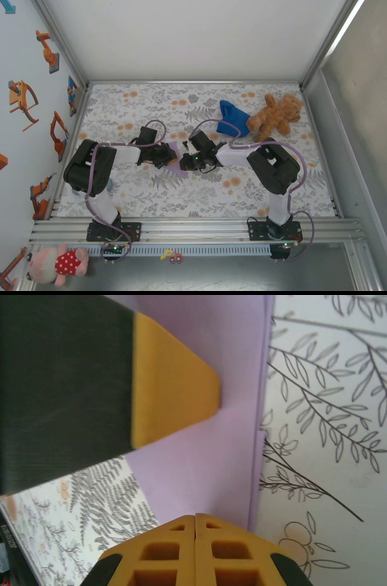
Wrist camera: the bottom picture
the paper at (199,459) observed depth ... 4.1 in
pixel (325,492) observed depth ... 2.9 in
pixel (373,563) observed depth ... 2.7 in
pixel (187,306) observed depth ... 3.9 in
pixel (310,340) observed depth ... 2.8 in
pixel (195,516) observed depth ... 3.5 in
